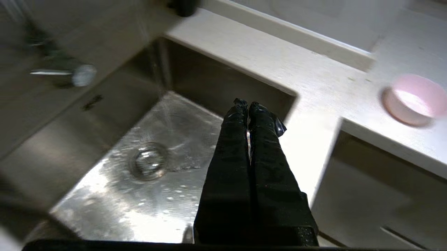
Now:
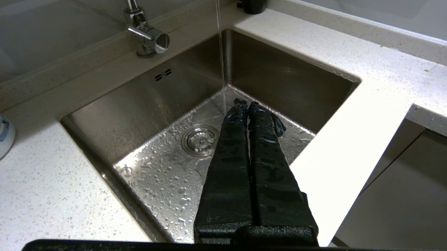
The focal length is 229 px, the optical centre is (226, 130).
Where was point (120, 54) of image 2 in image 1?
[30, 85]
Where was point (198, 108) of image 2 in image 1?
[140, 124]
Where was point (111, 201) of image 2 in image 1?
out of view
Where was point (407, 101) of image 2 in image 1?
[337, 115]
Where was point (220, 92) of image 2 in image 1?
[161, 102]
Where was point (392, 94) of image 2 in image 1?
[325, 109]
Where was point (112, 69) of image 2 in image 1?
[23, 106]
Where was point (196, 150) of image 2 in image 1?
[145, 172]
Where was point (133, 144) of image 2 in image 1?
[71, 181]
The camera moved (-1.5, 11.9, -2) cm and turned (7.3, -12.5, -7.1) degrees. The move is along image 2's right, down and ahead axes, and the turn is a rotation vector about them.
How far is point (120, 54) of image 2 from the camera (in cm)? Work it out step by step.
Match in image 1: (30, 85)
Lens distortion: small
Without the rotation = (30, 85) rotated by (-7.3, 12.5, 7.1) degrees = (111, 101)
Parallax in y = 101 − 54 = 47 px
Pixels from centre = 101 − 130 = -29 px
Depth = (focal length × move down − pixels from centre × move ahead) / parallax = (229 × 11.9 − (-29) × (-2)) / 47 = (2725.1 − 58) / 47 = 2667.1 / 47 = 56.7 cm
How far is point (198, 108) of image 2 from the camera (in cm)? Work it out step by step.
Match in image 1: (140, 124)
Lens distortion: small
Without the rotation = (140, 124) rotated by (-7.3, 12.5, 7.1) degrees = (193, 146)
Parallax in y = 146 − 108 = 38 px
Pixels from centre = 146 − 130 = 16 px
Depth = (focal length × move down − pixels from centre × move ahead) / parallax = (229 × 11.9 − 16 × (-2)) / 38 = (2725.1 − (-32)) / 38 = 2757.1 / 38 = 72.6 cm
